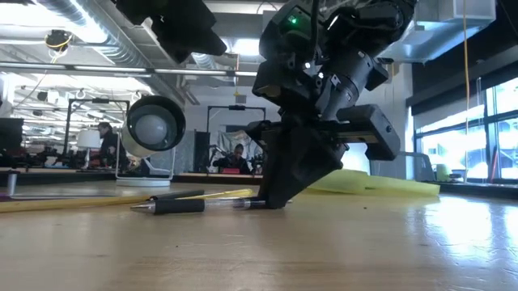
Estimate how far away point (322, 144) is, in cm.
24.2
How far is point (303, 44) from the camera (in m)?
0.294
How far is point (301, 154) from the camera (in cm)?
24.9
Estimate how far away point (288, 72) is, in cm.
23.6
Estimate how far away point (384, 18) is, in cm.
28.9
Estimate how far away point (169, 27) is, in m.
0.266
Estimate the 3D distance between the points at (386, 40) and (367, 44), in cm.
2.2
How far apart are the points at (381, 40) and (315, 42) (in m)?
0.083
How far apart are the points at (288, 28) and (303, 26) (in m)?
0.017
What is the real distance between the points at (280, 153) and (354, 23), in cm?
16.6
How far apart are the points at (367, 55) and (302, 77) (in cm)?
12.1
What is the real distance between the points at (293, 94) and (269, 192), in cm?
10.1
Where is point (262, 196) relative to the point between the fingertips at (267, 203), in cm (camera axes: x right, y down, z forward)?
-0.5, -0.6, 0.5
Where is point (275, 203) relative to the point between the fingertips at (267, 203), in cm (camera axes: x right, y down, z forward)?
0.7, -0.2, -0.9
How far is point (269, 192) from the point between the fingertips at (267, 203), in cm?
1.3
